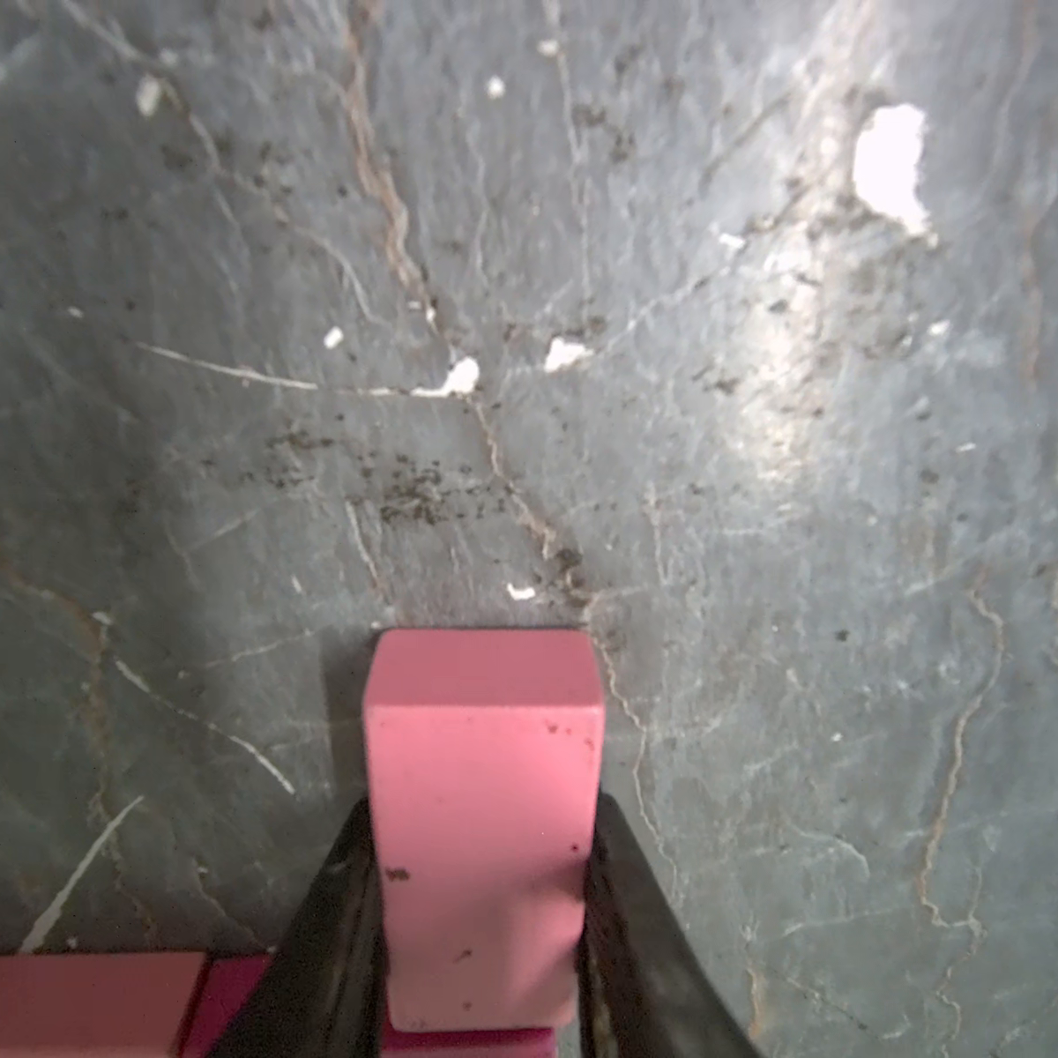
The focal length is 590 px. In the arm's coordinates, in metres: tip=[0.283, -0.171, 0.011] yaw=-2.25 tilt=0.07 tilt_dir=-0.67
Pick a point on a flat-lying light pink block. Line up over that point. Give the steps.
Flat-lying light pink block: at (33, 1001)
Spot straight below the gripper: (486, 840)
Offset right in the picture: about -0.075 m
Offset up in the picture: about -0.026 m
Picture right, in the arm's axes = (cos(yaw), sin(yaw)) = (cos(-2.25), sin(-2.25)) = (-0.628, -0.778)
Picture up, in the arm's axes = (-sin(yaw), cos(yaw)) = (0.778, -0.628)
Move = offset right * picture right + offset up * picture up = -0.075 * (-0.628, -0.778) + (-0.026) * (0.778, -0.628) = (0.027, 0.075) m
Goal = tip + move = (0.283, -0.171) + (0.027, 0.075) = (0.310, -0.096) m
Distance to move = sqrt(0.027^2 + 0.075^2) = 0.080 m
Lined up before moving (within 0.02 m)? 0.080 >= 0.02, so no
